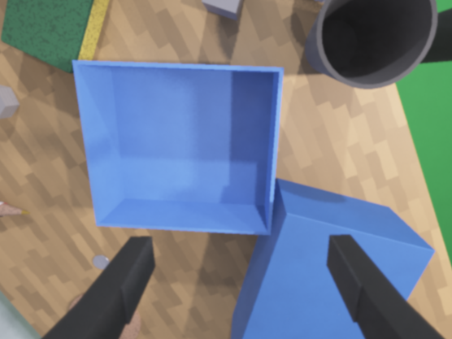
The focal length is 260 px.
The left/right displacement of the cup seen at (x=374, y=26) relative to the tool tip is 11.0 cm right.
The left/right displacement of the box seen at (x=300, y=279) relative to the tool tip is 5.4 cm right.
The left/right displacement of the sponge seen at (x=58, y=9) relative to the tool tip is 15.7 cm left.
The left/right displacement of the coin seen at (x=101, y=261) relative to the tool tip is 17.8 cm left.
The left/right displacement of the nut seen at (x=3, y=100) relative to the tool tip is 23.9 cm left.
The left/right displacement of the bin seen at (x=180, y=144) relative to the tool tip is 6.4 cm left.
